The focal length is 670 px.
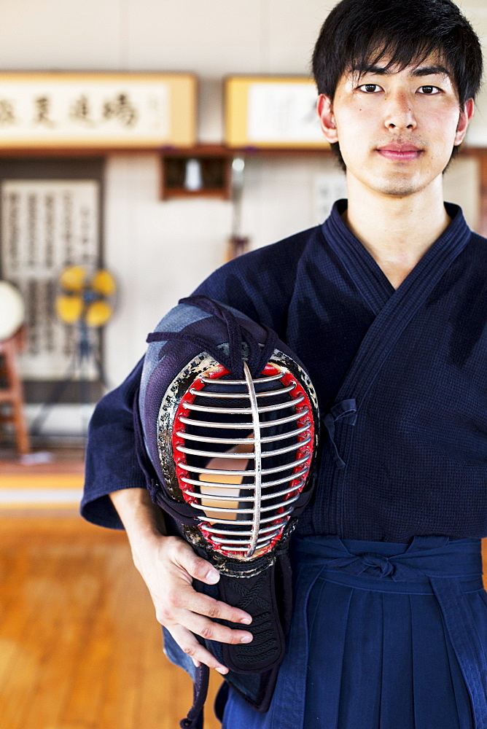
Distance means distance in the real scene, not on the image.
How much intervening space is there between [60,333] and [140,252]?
32.7 inches

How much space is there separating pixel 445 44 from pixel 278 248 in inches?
16.6

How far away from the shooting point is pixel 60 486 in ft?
14.1

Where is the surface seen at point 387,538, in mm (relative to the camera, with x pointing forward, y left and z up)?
(1074, -230, -278)

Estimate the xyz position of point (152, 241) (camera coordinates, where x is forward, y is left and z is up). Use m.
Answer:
(4.88, 0.66, 0.89)

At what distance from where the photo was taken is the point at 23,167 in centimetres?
486

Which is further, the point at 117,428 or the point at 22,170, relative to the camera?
the point at 22,170

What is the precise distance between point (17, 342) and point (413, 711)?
4147 millimetres

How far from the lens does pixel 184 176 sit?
4.77 m

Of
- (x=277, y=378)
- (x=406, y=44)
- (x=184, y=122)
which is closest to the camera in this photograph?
(x=277, y=378)

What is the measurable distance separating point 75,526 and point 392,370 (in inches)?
133

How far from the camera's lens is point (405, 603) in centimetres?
106

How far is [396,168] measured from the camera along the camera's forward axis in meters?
1.04

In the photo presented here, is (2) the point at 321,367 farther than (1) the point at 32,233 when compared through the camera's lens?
No

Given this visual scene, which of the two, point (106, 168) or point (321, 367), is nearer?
point (321, 367)

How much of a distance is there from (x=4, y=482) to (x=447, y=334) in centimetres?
381

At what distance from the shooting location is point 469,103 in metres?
1.13

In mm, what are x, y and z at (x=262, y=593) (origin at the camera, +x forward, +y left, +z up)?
(976, -28, -331)

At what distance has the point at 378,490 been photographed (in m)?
1.06

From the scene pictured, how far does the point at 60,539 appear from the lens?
3881 millimetres

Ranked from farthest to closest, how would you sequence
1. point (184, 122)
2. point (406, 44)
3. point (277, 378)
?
point (184, 122) > point (406, 44) > point (277, 378)

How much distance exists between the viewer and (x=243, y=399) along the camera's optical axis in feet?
2.70

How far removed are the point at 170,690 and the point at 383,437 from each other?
6.10 feet
